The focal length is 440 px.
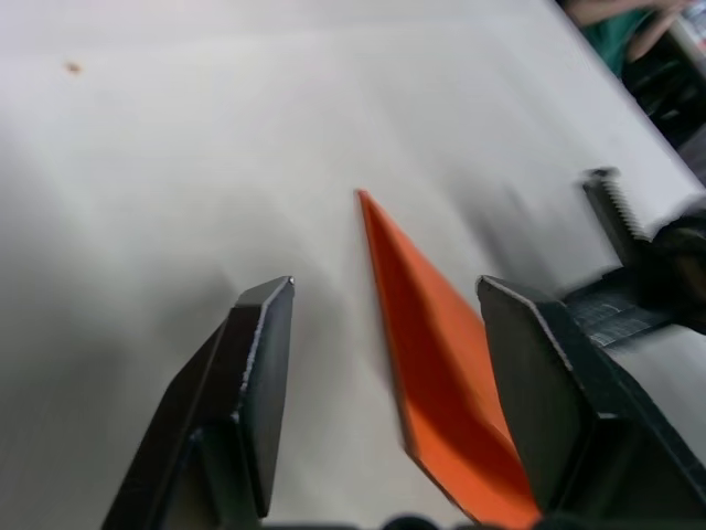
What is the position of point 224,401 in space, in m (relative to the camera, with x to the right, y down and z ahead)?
(-0.018, 0.019, 0.060)

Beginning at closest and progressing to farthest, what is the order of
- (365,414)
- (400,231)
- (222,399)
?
(222,399)
(365,414)
(400,231)

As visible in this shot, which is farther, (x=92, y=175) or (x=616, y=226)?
(x=616, y=226)

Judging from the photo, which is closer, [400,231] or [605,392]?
[605,392]

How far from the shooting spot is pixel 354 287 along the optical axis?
13.7cm

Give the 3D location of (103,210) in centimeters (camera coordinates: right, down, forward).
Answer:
(-6.2, -1.3, 10.6)

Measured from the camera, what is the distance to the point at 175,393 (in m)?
0.063

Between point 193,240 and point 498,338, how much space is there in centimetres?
7.9

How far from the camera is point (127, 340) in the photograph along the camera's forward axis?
0.095 metres

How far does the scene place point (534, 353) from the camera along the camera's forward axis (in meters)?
0.073

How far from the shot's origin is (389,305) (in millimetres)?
140

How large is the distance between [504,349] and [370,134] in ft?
0.378

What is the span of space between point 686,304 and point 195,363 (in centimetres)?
17.9

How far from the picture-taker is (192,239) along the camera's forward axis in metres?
0.115

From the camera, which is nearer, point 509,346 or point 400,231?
point 509,346

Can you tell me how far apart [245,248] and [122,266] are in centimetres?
3.1

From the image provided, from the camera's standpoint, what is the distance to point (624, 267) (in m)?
0.176

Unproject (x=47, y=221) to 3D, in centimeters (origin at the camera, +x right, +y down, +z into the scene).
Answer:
(-7.0, -1.0, 9.8)

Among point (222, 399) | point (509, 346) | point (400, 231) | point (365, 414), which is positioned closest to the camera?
point (222, 399)

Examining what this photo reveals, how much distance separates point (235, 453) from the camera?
6.1 centimetres

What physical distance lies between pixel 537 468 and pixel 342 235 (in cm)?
9.1

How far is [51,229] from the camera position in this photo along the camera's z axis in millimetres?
98

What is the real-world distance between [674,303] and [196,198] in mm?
176
